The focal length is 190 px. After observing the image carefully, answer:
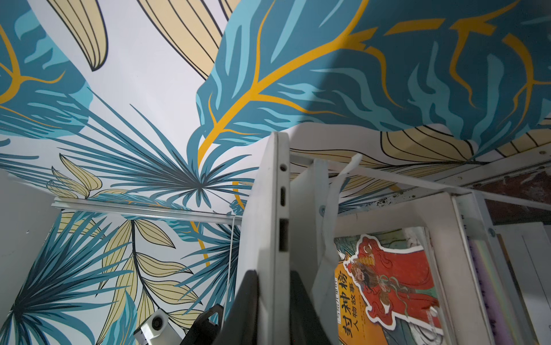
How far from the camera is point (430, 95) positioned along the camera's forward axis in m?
0.218

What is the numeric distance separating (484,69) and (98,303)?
1.005m

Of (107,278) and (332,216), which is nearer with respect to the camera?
(332,216)

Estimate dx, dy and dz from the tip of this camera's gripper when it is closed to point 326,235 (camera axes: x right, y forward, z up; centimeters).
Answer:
(3.6, 3.0, 1.1)

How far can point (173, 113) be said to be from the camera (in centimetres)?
27.8

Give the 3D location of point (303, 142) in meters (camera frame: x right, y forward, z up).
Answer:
(0.054, 0.316, 0.042)

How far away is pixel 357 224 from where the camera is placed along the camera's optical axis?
272 mm

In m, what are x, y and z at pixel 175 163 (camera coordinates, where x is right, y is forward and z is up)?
(-0.207, 0.421, 0.012)

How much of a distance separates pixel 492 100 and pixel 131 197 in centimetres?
86.0

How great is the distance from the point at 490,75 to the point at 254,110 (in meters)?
0.251

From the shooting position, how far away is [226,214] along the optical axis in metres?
0.816

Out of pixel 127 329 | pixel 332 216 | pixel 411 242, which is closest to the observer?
pixel 332 216

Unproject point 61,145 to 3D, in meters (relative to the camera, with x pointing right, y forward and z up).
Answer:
(-0.409, 0.377, 0.044)

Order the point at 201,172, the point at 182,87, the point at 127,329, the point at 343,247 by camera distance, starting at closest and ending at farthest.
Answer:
the point at 182,87, the point at 343,247, the point at 201,172, the point at 127,329

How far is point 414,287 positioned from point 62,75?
1.465 feet

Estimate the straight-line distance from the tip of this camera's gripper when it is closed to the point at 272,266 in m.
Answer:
0.028

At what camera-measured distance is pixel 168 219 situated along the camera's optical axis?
0.771 metres

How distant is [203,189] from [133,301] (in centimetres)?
45.6

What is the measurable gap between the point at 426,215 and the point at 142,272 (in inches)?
33.03

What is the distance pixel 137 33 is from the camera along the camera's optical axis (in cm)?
18.2

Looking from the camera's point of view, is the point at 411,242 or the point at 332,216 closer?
the point at 332,216

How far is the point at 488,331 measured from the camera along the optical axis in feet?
0.471

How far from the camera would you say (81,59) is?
211 millimetres

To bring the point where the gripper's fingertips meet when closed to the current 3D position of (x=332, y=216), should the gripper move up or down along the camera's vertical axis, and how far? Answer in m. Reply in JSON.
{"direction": "up", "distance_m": 0.021}

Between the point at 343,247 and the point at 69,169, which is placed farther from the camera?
the point at 69,169

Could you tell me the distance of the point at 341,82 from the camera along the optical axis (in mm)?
212

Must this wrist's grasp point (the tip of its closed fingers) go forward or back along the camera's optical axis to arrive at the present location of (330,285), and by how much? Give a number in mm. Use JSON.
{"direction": "forward", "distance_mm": 21}
